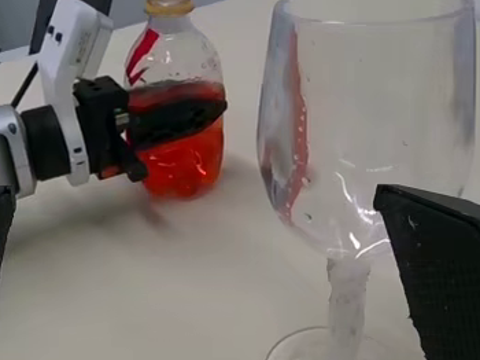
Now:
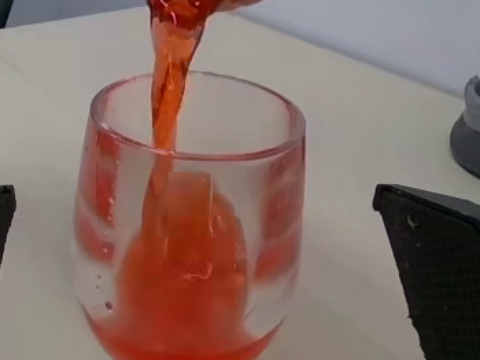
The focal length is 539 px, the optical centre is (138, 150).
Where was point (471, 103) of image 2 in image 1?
out of view
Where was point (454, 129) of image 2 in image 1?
out of view
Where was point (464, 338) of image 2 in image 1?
on the gripper
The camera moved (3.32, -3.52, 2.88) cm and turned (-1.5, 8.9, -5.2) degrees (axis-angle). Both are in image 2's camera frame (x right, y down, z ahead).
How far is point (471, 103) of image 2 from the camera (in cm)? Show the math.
In image 1: out of view, so can't triangulate
Estimated depth ≈ 45.8 cm
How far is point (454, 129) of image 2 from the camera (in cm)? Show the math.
In image 1: out of view, so can't triangulate
Estimated depth ≈ 49.1 cm
